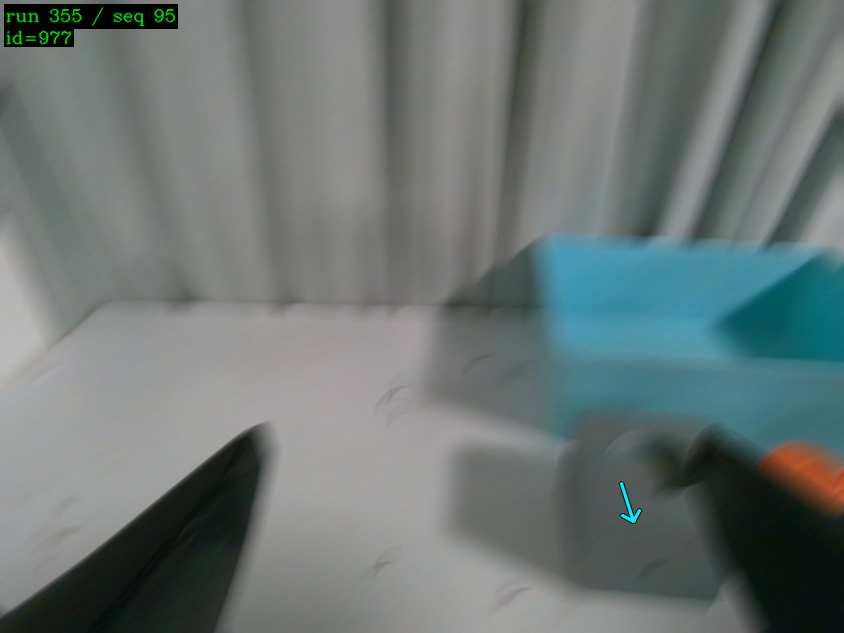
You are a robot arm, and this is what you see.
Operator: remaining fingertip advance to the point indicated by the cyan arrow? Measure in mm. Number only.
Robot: 128
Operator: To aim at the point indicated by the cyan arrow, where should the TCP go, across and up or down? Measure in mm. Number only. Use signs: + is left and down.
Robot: -114, 181
